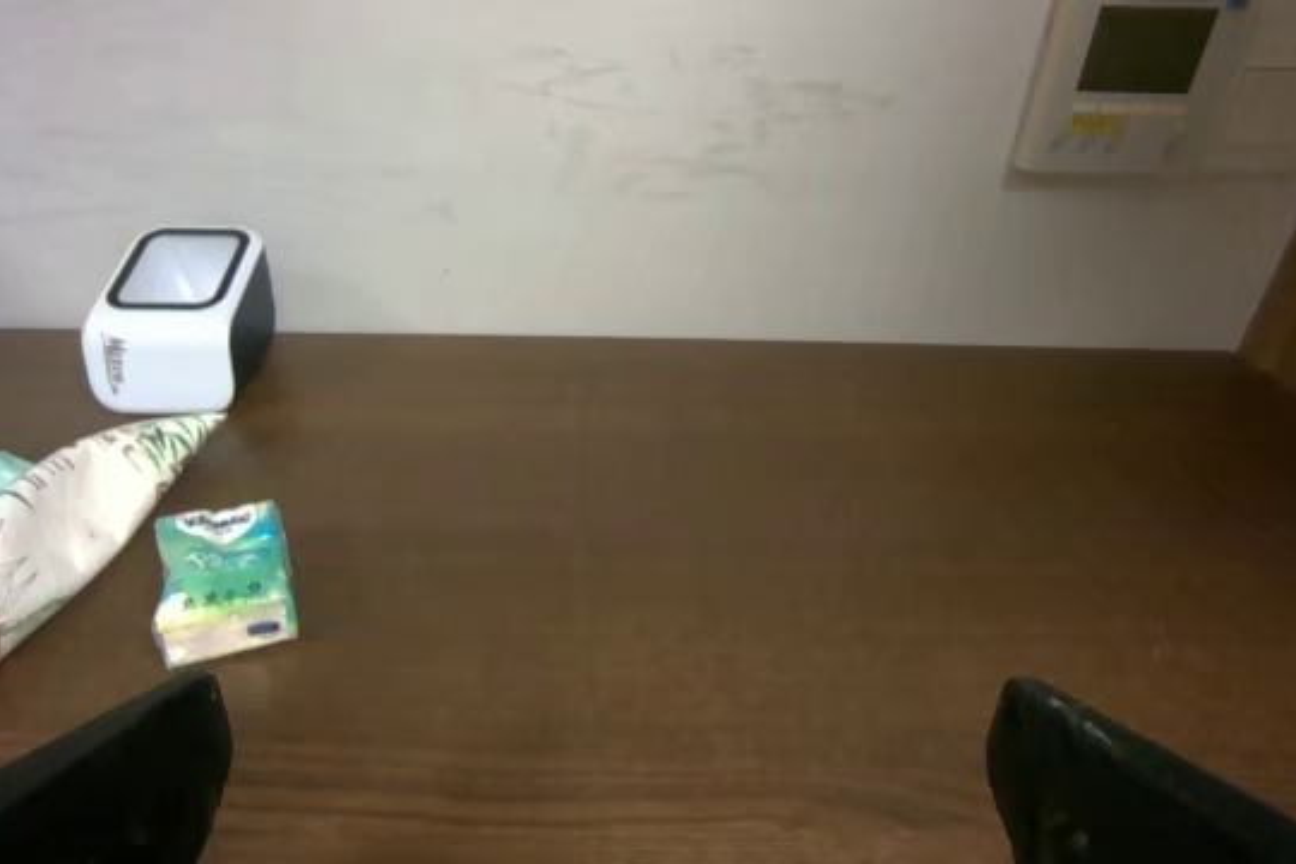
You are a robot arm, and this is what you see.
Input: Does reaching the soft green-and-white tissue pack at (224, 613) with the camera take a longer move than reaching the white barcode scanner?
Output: No
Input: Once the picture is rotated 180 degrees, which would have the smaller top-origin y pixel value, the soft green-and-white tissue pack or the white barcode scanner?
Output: The soft green-and-white tissue pack
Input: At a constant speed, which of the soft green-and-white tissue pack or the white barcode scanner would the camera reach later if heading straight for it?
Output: The white barcode scanner
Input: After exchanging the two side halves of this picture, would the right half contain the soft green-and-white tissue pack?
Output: Yes
